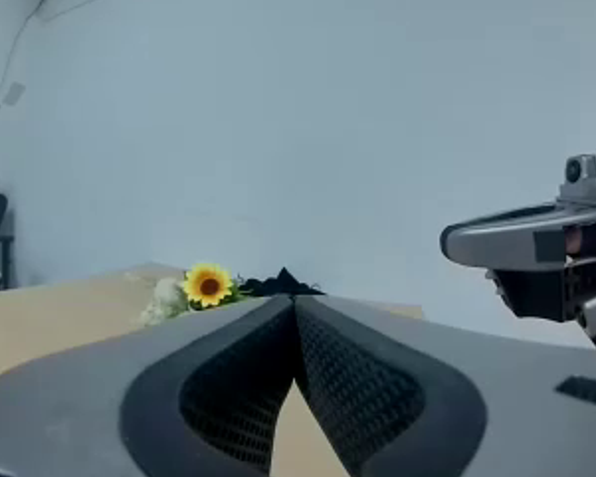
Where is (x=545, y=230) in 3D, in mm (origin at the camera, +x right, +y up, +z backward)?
(144, -4, -151)

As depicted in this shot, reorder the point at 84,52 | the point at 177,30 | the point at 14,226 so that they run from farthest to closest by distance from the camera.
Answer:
the point at 14,226 > the point at 84,52 > the point at 177,30

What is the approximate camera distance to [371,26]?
80.9 centimetres

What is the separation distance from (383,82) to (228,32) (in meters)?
0.63

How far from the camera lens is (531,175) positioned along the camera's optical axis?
2.525ft

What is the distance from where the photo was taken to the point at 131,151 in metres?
1.14

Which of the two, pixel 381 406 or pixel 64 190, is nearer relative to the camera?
pixel 381 406

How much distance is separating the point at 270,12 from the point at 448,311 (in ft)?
3.94

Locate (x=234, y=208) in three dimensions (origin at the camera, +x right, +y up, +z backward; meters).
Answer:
(-0.222, 0.099, -1.039)

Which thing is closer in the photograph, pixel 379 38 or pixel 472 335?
pixel 472 335

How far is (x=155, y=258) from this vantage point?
3.833 ft

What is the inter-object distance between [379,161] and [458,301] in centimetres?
50.0

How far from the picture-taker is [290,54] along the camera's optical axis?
896 millimetres

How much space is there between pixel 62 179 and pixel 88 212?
28.4cm

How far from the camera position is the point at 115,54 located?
1.10 m

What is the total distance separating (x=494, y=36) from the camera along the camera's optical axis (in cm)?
71.2

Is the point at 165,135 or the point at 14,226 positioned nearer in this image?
the point at 165,135

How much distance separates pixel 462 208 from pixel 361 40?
2.070 feet

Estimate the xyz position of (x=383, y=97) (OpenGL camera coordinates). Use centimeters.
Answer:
(27.5, 42.9, -84.6)

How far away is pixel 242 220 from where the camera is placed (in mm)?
1038

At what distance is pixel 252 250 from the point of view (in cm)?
104.5

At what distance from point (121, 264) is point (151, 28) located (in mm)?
1079

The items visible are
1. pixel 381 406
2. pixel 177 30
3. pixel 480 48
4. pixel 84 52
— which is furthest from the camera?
pixel 84 52
